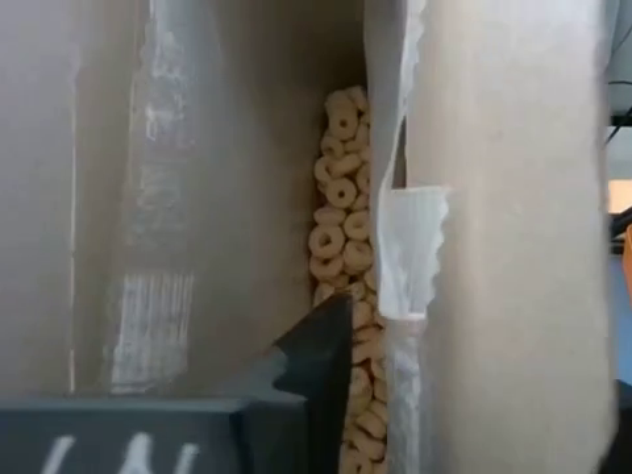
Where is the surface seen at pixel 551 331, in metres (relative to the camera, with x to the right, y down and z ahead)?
(0.031, 0.012, 0.053)

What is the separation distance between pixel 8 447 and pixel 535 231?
0.061 meters

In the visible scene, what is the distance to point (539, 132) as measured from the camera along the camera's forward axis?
0.182 ft

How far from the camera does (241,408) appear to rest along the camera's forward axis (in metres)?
0.037

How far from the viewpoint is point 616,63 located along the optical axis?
2.685 ft

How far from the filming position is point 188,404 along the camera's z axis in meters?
0.037

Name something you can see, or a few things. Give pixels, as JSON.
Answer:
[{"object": "pale liner", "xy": [410, 250]}]

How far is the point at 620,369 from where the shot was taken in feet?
1.631

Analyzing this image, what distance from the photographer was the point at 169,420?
3.7 centimetres

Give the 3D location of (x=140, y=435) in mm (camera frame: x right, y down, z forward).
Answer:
(-15, 17, 37)

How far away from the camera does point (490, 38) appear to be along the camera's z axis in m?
0.057

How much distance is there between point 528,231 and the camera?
0.055m
